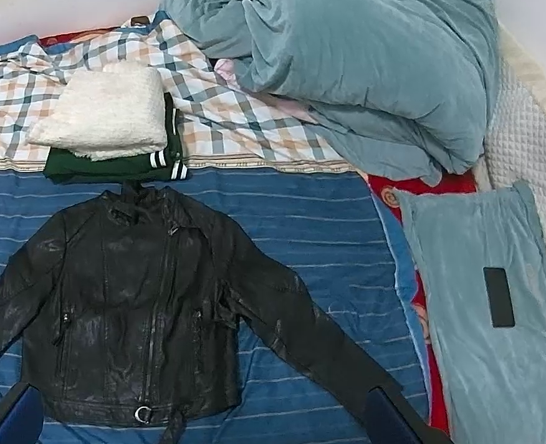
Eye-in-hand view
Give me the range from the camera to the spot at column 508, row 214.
1013 mm
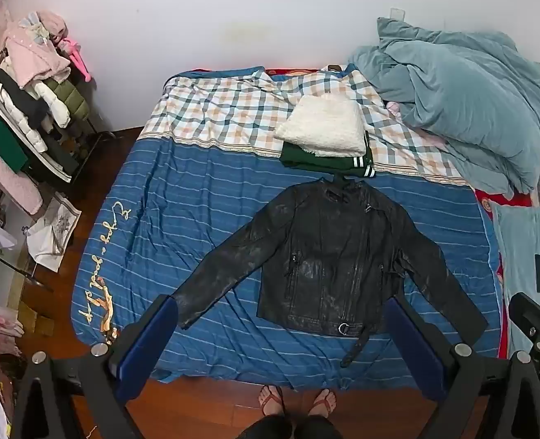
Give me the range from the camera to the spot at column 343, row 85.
1142 mm
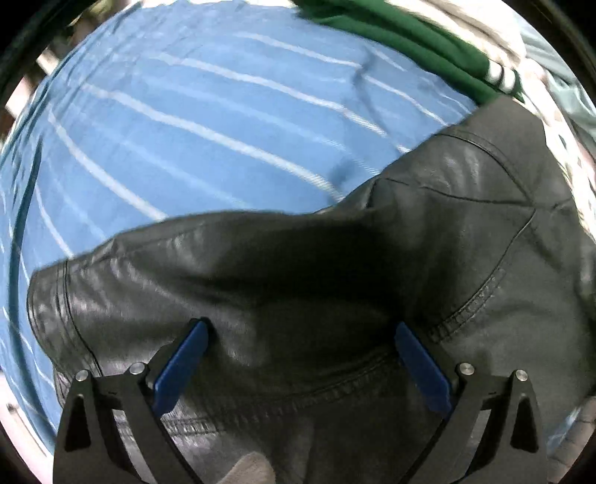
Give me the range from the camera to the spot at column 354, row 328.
110 mm
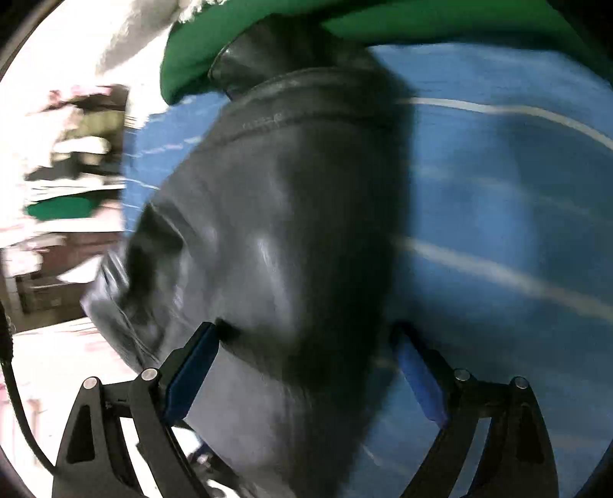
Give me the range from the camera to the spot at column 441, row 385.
57 mm
